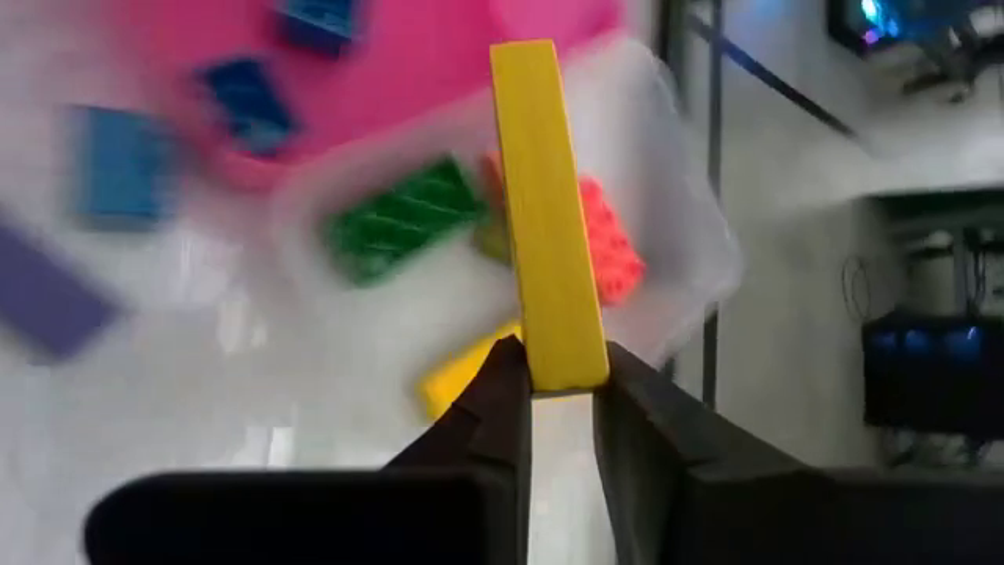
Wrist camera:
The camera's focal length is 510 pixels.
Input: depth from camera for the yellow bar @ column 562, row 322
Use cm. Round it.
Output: 9 centimetres
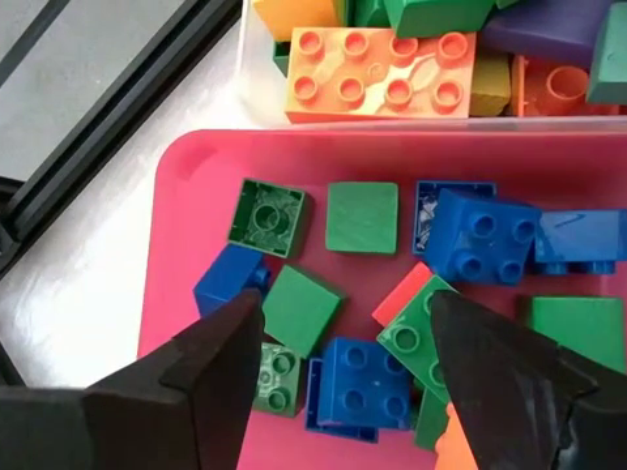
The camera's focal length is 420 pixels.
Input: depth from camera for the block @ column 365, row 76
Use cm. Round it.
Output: 15 centimetres
